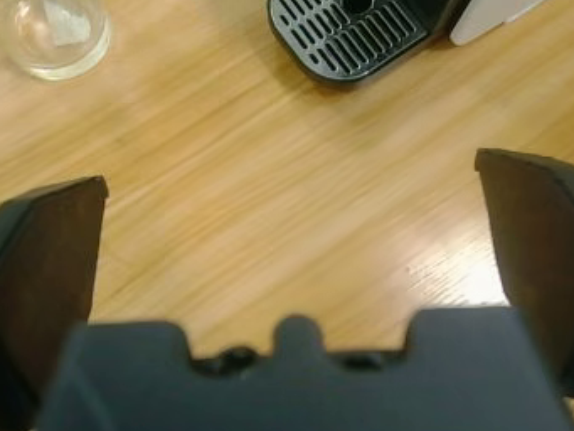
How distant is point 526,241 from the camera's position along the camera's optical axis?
10.2 centimetres

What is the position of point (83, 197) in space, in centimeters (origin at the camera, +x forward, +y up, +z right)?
(11.2, 0.4, -4.6)

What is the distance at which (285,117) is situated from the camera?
1.011 ft

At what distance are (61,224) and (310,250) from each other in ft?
0.66

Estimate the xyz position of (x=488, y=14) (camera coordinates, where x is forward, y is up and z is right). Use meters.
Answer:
(0.293, 0.118, 0.118)

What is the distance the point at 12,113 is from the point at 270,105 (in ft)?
0.51

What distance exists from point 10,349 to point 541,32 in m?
0.35

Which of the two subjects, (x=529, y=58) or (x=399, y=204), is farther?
(x=529, y=58)

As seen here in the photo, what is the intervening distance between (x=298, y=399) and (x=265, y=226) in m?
0.25

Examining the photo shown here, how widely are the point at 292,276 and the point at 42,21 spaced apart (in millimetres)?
189

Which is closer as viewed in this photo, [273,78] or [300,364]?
[300,364]

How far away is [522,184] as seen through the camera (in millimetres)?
103

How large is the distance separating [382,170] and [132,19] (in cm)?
18.6

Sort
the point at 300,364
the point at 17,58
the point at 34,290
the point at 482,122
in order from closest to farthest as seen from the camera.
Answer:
the point at 300,364 → the point at 34,290 → the point at 17,58 → the point at 482,122

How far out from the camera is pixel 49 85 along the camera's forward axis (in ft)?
1.01

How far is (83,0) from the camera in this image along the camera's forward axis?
0.883ft

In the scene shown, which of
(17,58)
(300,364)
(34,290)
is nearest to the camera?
(300,364)

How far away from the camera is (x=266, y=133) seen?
30.6 centimetres

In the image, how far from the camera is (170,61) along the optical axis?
1.028 ft

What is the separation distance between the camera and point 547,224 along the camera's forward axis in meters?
0.09

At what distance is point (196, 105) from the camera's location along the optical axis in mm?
308

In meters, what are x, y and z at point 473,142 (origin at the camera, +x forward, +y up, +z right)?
(0.309, 0.045, 0.115)
